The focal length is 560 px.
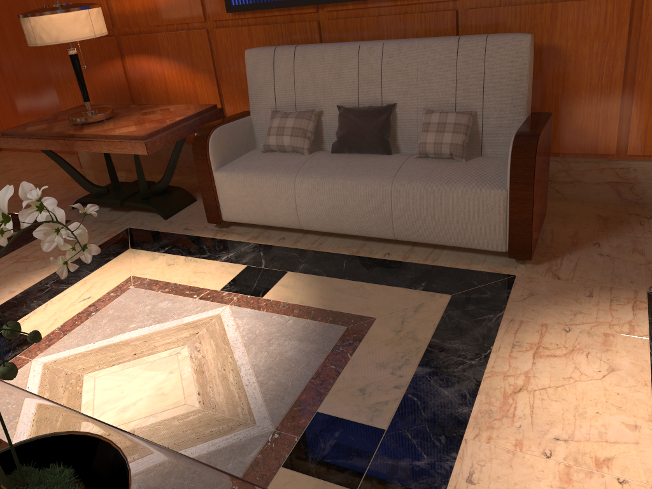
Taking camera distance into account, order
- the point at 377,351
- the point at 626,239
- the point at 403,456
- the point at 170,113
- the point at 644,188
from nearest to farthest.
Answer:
the point at 403,456 → the point at 377,351 → the point at 626,239 → the point at 644,188 → the point at 170,113

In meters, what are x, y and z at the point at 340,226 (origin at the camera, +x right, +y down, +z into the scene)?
(0.08, 0.02, 2.87)

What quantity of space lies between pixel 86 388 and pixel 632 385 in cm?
190

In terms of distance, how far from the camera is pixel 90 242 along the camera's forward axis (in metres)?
3.34

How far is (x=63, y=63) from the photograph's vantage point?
4.27 meters

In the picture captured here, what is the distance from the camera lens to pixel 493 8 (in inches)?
111

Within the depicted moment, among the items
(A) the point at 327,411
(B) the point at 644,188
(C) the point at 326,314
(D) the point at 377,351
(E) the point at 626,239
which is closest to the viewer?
(A) the point at 327,411

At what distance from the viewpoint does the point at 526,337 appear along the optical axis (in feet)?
6.83

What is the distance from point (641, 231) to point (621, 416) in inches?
51.2

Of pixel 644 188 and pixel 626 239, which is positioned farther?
pixel 644 188

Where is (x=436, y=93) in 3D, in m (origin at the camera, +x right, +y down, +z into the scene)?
(0.55, -0.64, 2.81)

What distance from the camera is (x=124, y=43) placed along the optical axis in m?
3.94

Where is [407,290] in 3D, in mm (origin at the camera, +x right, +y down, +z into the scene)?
(356, 298, 2473)

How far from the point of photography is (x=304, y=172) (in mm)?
2901

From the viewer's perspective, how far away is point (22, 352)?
238 centimetres

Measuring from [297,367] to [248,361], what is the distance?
0.66ft

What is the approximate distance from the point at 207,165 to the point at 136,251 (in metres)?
0.63

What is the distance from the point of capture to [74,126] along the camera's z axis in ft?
11.4

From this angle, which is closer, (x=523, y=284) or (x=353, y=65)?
(x=523, y=284)

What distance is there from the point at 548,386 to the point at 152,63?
3.26 meters

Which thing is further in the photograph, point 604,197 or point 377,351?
point 604,197

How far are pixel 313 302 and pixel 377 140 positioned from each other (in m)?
0.94

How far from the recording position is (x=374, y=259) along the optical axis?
2.75 meters
